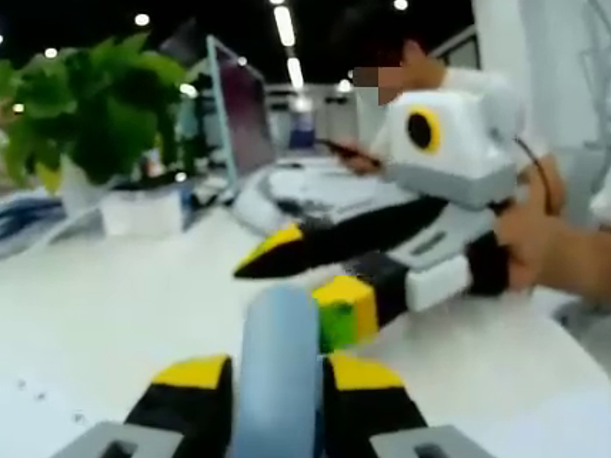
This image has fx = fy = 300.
[request] Determine whether the potted green plant at pixel (82, 121) is located at a distance greater than 0.1 meters from the camera.
[reply] yes
[request] Camera-to-monitor at pixel (239, 107) range?
[reply] 0.476 meters
[request] depth of the blue-grey punch at pixel (279, 414)
[reply] 0.059 meters
[request] Give me the range from the camera to the spot at (418, 143).
[reply] 0.164 meters
[request] What's the range from the camera to the spot at (420, 187)?
[reply] 0.180 meters
[request] Give me the direct distance from the blue-grey punch at pixel (279, 414) to the potted green plant at pixel (82, 121).
[reply] 0.335 meters
